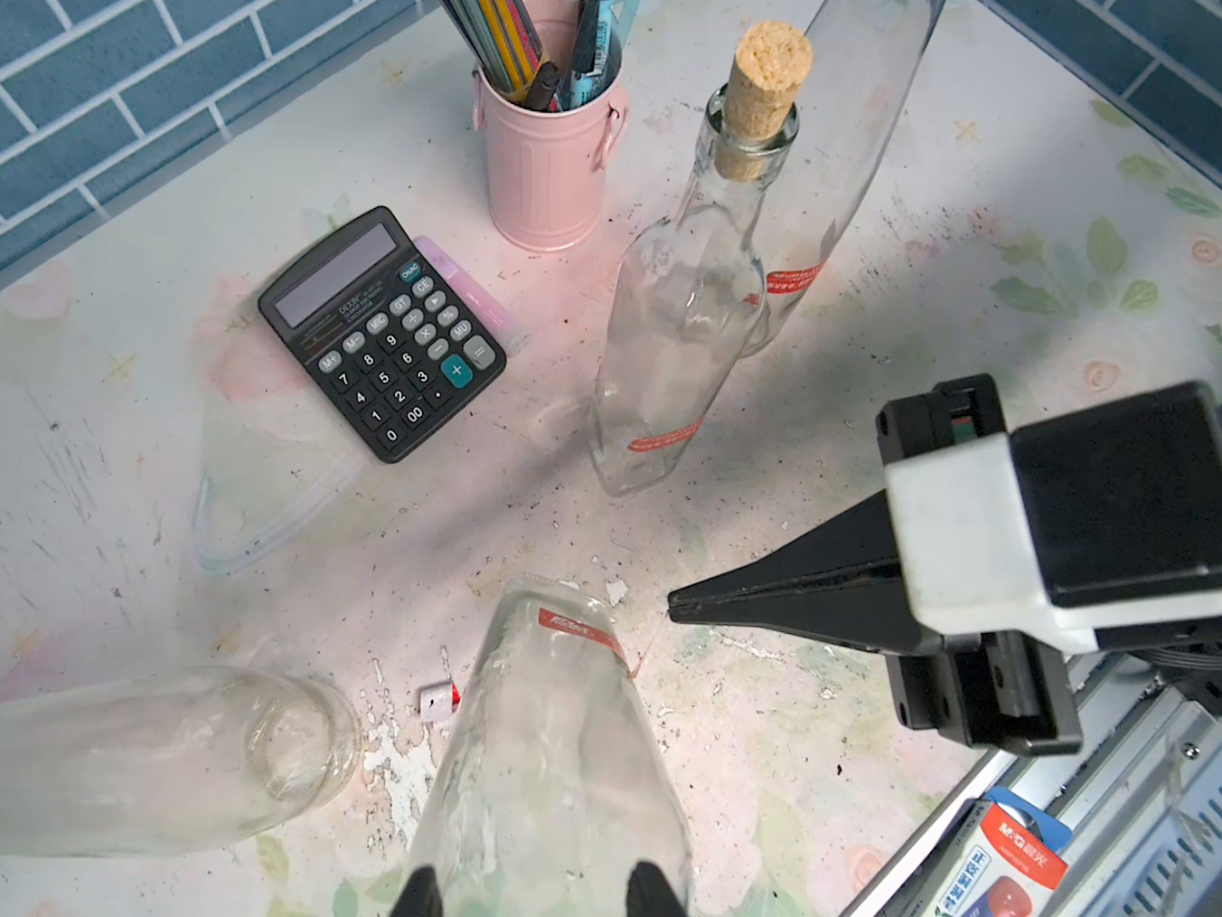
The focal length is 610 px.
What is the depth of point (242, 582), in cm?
42.0
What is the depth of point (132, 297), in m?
0.475
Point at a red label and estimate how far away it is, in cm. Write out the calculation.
Pixel: (677, 435)
Edge pixels: (629, 450), (699, 427)
Apparent span = sqrt((699 - 629)**2 + (450 - 427)**2) = 74 px
Physical span ~ 4.3 cm
Depth = focal length * physical span / apparent span = 610 * 4.3 / 74 = 35.4 cm
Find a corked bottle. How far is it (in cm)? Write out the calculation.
Pixel: (690, 288)
Edge pixels: (644, 231), (765, 293)
Apparent span = sqrt((765 - 644)**2 + (293 - 231)**2) = 136 px
Physical span ~ 5.6 cm
Depth = focal length * physical span / apparent span = 610 * 5.6 / 136 = 25.1 cm
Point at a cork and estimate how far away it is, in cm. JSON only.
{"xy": [774, 54], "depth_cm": 17.6}
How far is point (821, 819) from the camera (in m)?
0.383
